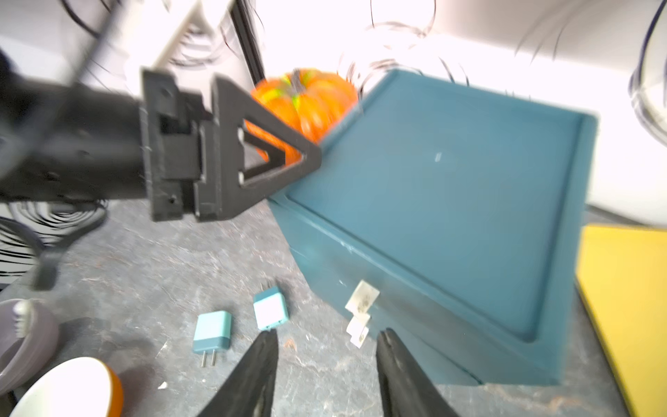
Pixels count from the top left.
For the TCP to aim directly at the bowl at (80, 390), the required in-plane correction is 31 cm left and 23 cm down.
The estimated depth of the bowl at (80, 390) from the camera is 29 cm.
